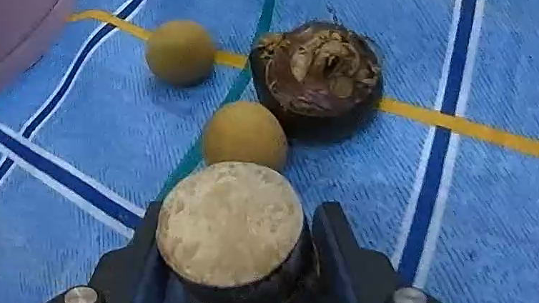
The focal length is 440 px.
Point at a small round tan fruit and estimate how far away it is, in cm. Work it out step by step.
Position in the image: (244, 139)
Opposite edges: (203, 130), (286, 138)
Span in pixels = sqrt((286 - 203)^2 + (138 - 130)^2) = 83 px
True span: about 2.6 cm
Depth = focal length * true span / span in pixels = 440 * 2.6 / 83 = 13.8 cm
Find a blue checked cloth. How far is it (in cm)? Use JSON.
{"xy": [522, 37], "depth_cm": 13.6}
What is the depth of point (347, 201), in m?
0.130
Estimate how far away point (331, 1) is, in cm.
16.7
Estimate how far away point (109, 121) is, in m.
0.168
